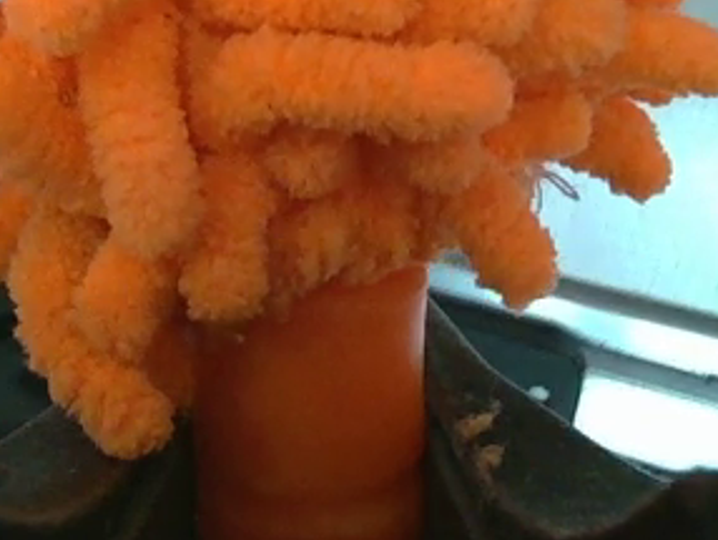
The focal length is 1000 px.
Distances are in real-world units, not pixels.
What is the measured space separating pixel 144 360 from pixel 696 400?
0.192 metres

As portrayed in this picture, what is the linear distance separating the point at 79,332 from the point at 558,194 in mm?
169

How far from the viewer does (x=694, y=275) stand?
0.764 ft

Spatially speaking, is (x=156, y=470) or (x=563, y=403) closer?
(x=156, y=470)

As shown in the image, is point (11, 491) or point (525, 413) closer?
point (11, 491)

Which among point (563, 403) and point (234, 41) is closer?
point (234, 41)

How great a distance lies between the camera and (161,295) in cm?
8.0

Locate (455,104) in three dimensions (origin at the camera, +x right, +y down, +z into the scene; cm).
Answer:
(0.7, -1.2, 7.4)

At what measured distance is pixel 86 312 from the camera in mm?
80

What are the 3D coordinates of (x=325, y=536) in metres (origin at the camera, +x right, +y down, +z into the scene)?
(-0.003, 0.025, 0.095)

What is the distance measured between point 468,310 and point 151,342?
17.7cm

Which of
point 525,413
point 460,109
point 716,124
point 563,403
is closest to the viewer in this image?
point 460,109

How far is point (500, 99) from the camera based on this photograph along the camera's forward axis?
0.076 m

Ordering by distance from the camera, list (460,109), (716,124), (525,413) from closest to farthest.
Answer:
(460,109), (525,413), (716,124)

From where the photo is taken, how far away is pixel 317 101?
0.074 meters

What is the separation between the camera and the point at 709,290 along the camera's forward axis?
9.19 inches

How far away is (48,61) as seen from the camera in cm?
7.4

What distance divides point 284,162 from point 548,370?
18.3cm

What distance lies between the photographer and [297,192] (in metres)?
0.080

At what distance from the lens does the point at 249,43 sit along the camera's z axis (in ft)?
0.245

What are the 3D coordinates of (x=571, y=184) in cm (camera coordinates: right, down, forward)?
(4.9, -2.0, 23.2)

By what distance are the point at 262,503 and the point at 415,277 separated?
0.026 m
